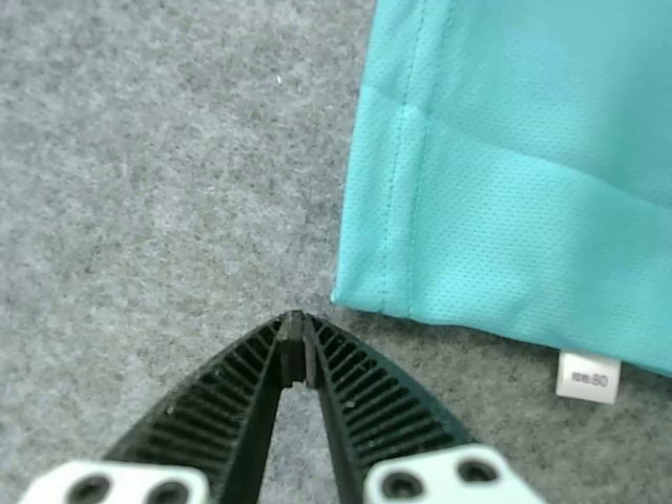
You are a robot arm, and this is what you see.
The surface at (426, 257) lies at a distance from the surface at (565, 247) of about 3.3 cm.
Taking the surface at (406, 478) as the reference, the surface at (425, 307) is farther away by 4.7 cm.
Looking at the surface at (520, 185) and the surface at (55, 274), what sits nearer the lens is the surface at (520, 185).
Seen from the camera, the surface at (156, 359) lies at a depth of 13.9 cm.
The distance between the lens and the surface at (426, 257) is 11.9 cm.
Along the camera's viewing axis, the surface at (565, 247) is 11.7 cm out.
